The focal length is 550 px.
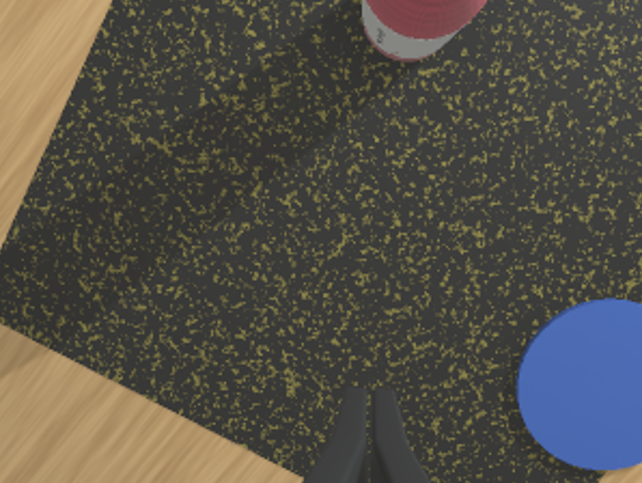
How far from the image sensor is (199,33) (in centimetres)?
28.0

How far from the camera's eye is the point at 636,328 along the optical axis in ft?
0.957

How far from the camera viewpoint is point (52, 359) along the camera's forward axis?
328mm

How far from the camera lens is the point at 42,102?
295mm

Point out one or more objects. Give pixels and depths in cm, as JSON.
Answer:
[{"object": "coaster", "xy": [608, 384], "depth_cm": 30.0}]

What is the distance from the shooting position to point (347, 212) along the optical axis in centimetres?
29.5

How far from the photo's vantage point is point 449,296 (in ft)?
0.985
